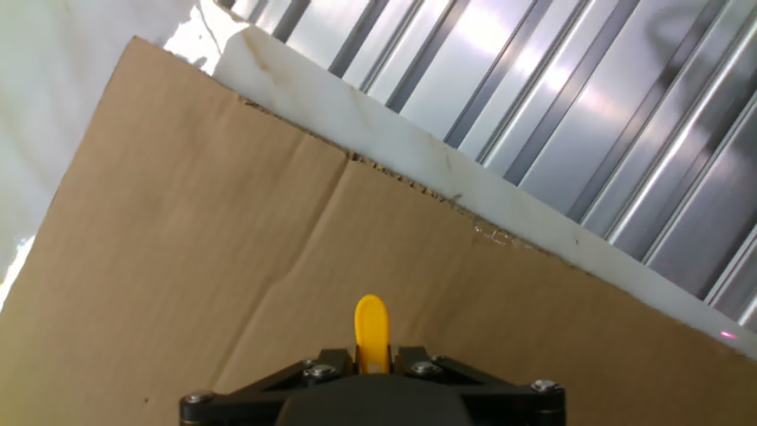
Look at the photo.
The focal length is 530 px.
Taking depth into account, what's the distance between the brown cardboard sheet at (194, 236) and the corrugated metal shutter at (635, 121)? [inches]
Approximately 10 inches
